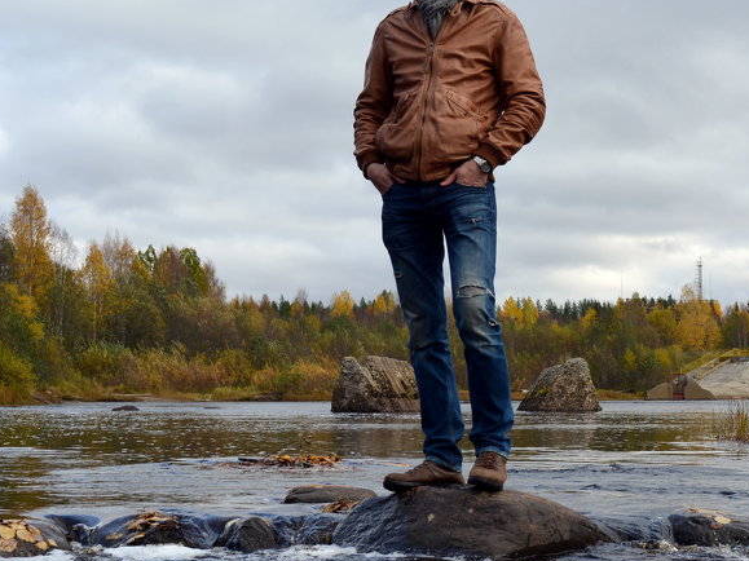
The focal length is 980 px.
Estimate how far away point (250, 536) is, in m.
5.48
